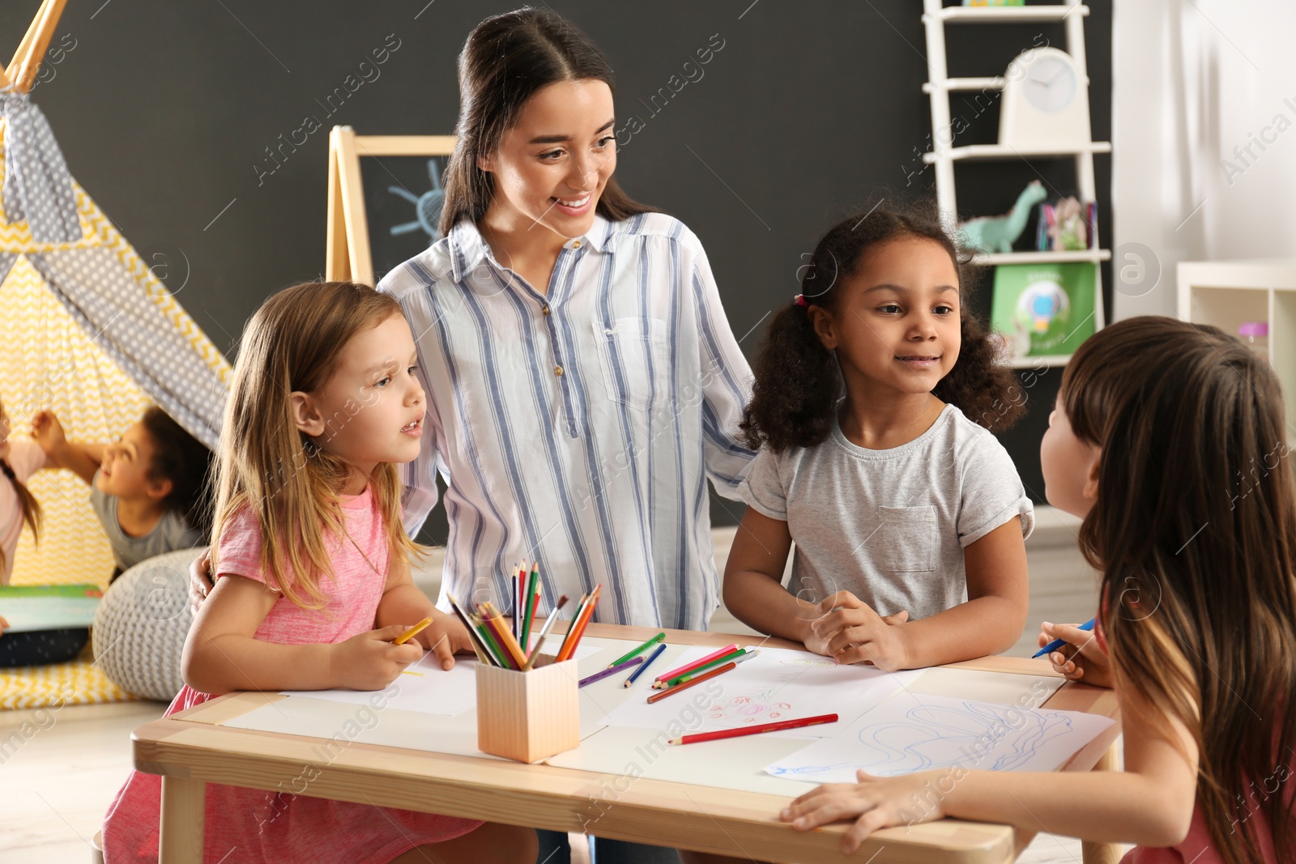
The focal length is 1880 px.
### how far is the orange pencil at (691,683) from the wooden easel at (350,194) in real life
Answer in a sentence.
Measured point to point, the wooden easel at (350,194) and the orange pencil at (691,683) are 2.2 m apart.

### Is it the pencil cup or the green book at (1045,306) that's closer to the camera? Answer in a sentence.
In this photo, of the pencil cup and the green book at (1045,306), the one closer to the camera is the pencil cup.

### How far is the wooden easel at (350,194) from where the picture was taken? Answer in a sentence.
The z-distance from the camera to the wooden easel at (350,194) is 4.0 m.

